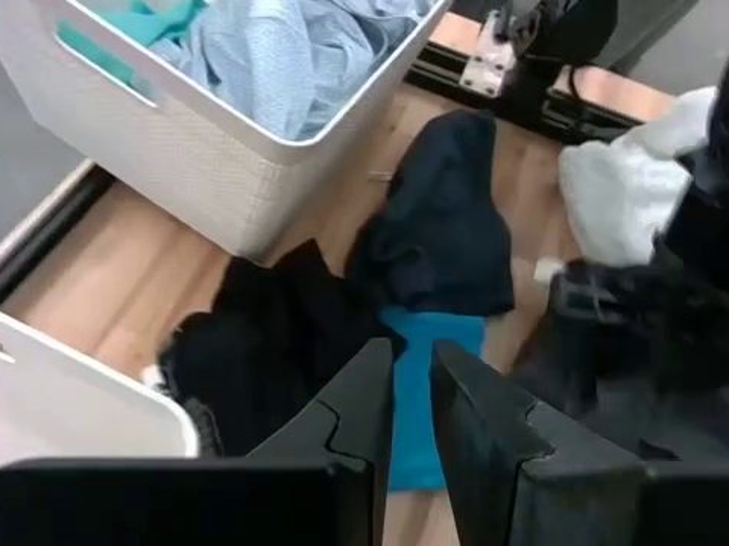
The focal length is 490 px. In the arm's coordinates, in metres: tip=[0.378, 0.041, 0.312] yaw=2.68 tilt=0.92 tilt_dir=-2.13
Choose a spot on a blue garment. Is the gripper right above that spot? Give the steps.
Blue garment: pixel (422, 328)
Going straight down, the gripper lands at: (336, 523)
Gap right in the picture ≈ 0.072 m
Gap up in the picture ≈ 0.161 m
Picture right, in the arm's axes = (cos(yaw), sin(yaw)) = (cos(2.68), sin(2.68)) = (-0.895, 0.445)
Picture up, in the arm's axes = (-sin(yaw), cos(yaw)) = (-0.445, -0.895)
Move = gap right × picture right + gap up × picture up = 0.072 × (-0.895, 0.445) + 0.161 × (-0.445, -0.895) = (-0.136, -0.112) m
Goal = tip + move = (0.378, 0.041) + (-0.136, -0.112) = (0.242, -0.071) m
Length of the move = √((-0.136)² + (-0.112)²) = 0.176 m
Lined up (within 0.02 m)? 0.176 ≥ 0.02, so no
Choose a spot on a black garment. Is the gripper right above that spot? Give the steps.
Black garment: pixel (430, 255)
Going straight down, the gripper lands at: (336, 523)
Gap right in the picture ≈ 0.079 m
Gap up in the picture ≈ 0.227 m
Picture right, in the arm's axes = (cos(yaw), sin(yaw)) = (cos(2.68), sin(2.68)) = (-0.895, 0.445)
Picture up, in the arm's axes = (-sin(yaw), cos(yaw)) = (-0.445, -0.895)
Move = gap right × picture right + gap up × picture up = 0.079 × (-0.895, 0.445) + 0.227 × (-0.445, -0.895) = (-0.172, -0.168) m
Goal = tip + move = (0.378, 0.041) + (-0.172, -0.168) = (0.206, -0.127) m
Length of the move = √((-0.172)² + (-0.168)²) = 0.240 m
Lined up (within 0.02 m)? 0.240 ≥ 0.02, so no
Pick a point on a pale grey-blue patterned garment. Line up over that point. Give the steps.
Pale grey-blue patterned garment: pixel (284, 55)
Going straight down, the gripper lands at: (336, 523)
Gap right in the picture ≈ -0.066 m
Gap up in the picture ≈ 0.344 m
Picture right, in the arm's axes = (cos(yaw), sin(yaw)) = (cos(2.68), sin(2.68)) = (-0.895, 0.445)
Picture up, in the arm's axes = (-sin(yaw), cos(yaw)) = (-0.445, -0.895)
Move = gap right × picture right + gap up × picture up = -0.066 × (-0.895, 0.445) + 0.344 × (-0.445, -0.895) = (-0.094, -0.337) m
Goal = tip + move = (0.378, 0.041) + (-0.094, -0.337) = (0.284, -0.296) m
Length of the move = √((-0.094)² + (-0.337)²) = 0.350 m
Lined up before the move (within 0.02 m)? 0.350 ≥ 0.02, so no
